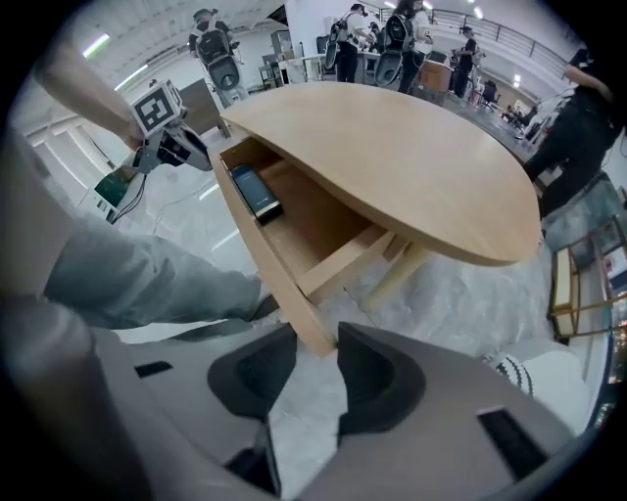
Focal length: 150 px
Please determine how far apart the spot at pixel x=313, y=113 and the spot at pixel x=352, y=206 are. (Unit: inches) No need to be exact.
roughly 9 inches
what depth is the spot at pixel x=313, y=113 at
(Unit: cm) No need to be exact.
About 20 centimeters.
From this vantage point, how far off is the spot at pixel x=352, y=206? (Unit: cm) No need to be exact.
11 centimeters or so.
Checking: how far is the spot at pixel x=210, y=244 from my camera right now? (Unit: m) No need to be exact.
The camera is 0.67 meters from the spot at pixel x=210, y=244.
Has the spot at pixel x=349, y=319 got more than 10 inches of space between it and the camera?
yep
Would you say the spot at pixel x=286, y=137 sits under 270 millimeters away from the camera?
yep
